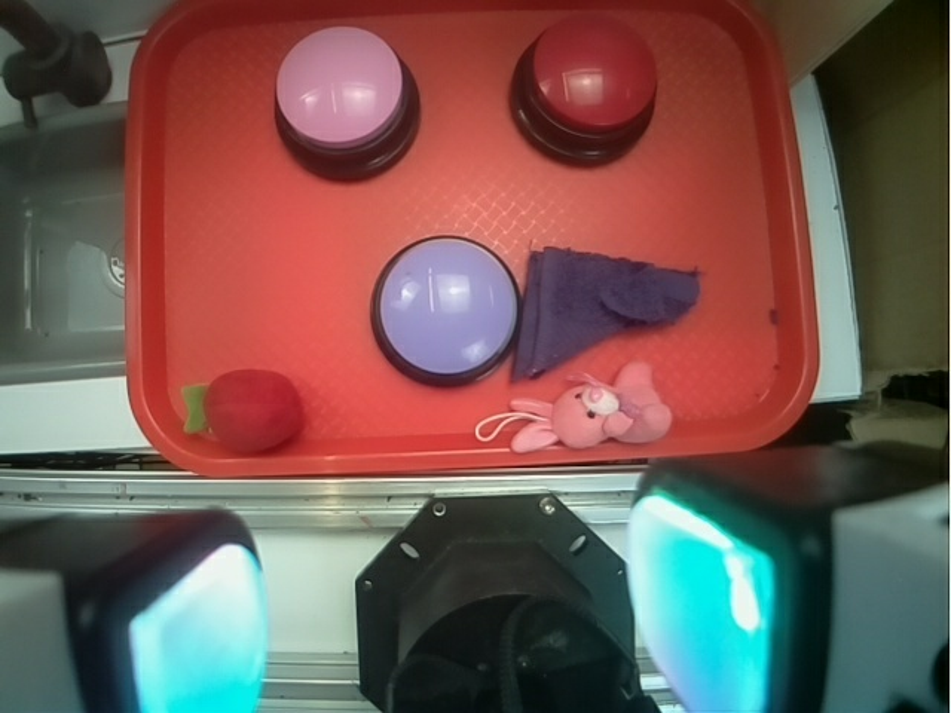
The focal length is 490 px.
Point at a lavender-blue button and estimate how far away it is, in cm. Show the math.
Location: (446, 305)
Edges: (445, 238), (445, 385)
Span in pixels = 385 − 238 = 147 px
Actual span ≈ 7.8 cm
Distance from the camera = focal length × actual span ÷ span in pixels = 490 × 7.8 ÷ 147 = 26.0 cm
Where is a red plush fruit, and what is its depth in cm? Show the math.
Location: (256, 410)
Edges: (242, 370), (242, 452)
Span in pixels = 452 − 370 = 82 px
Actual span ≈ 4.2 cm
Distance from the camera = focal length × actual span ÷ span in pixels = 490 × 4.2 ÷ 82 = 25.1 cm
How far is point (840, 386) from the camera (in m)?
0.307
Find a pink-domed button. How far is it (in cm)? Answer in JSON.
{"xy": [343, 95], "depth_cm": 26.1}
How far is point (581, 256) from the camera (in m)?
0.278
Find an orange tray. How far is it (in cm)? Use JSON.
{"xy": [446, 201], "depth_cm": 29.0}
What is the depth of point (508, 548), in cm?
24.4
